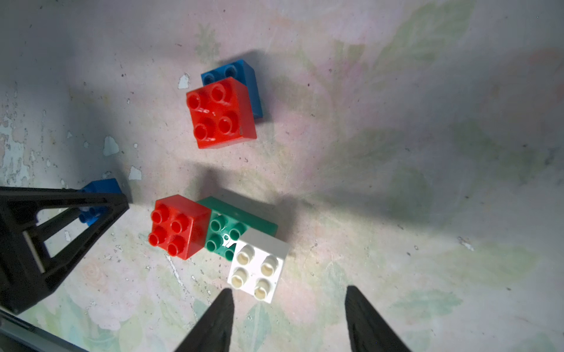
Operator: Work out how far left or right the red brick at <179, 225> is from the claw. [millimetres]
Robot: 71 millimetres to the left or so.
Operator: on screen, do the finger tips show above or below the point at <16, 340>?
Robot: In the image, the finger tips are above the point at <16, 340>.
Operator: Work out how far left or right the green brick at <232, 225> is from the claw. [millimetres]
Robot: 38 millimetres to the left or so.
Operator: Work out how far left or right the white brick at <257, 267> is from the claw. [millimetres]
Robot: 17 millimetres to the left or so.
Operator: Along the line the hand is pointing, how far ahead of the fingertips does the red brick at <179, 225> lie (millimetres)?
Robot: That'd be 43 millimetres.
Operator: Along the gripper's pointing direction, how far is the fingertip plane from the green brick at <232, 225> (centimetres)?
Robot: Still 5.4 centimetres.
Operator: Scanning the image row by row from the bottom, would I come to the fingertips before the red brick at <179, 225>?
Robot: Yes.
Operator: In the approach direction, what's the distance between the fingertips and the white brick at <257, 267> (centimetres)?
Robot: Estimated 2.6 centimetres.
